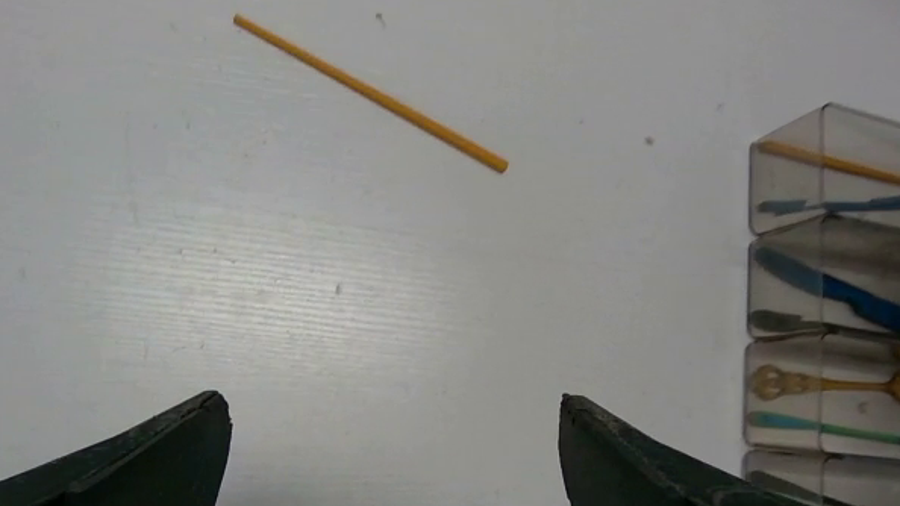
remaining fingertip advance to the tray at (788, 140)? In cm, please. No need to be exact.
roughly 30 cm
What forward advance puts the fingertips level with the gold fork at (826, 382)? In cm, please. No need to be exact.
roughly 18 cm
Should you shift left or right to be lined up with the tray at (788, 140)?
right
